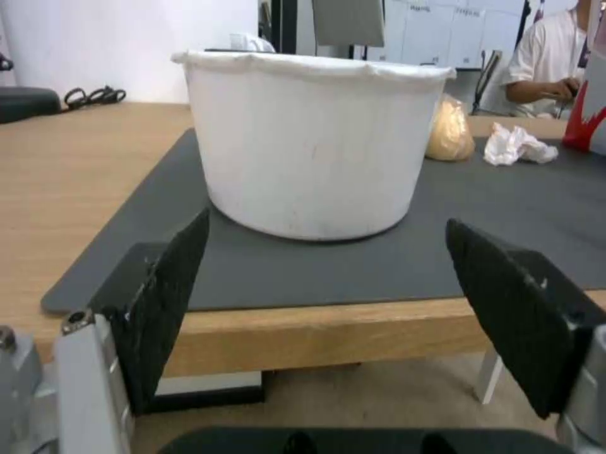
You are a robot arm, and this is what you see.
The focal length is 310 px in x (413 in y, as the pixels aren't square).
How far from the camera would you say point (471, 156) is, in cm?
44.4 cm
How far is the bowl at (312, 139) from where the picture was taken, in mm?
194 mm
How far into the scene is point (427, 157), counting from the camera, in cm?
44.0 cm
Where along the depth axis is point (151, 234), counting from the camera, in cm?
22.3 cm
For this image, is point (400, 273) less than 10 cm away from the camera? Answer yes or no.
no
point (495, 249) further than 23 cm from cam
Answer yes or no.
no
